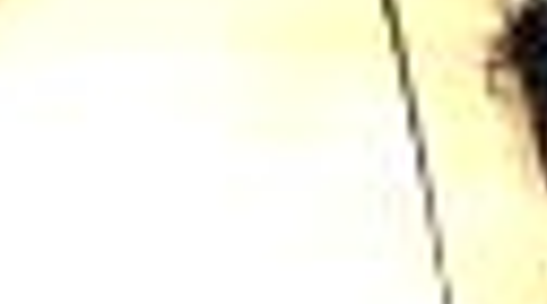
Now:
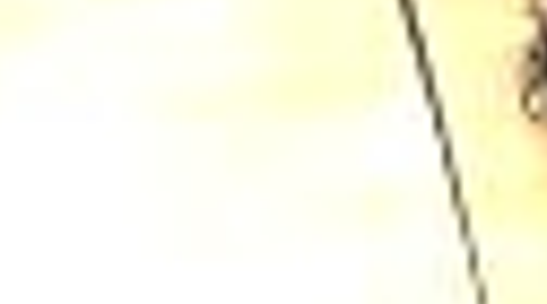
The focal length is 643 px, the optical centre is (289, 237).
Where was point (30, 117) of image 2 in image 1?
[86, 30]
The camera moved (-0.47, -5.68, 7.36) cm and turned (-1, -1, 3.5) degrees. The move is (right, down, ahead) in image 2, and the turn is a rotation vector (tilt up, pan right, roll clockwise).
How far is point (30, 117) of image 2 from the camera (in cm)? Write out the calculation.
In image 1: (86, 30)
Lens distortion: too large to triangulate
Depth by eye ≈ 23.2 cm
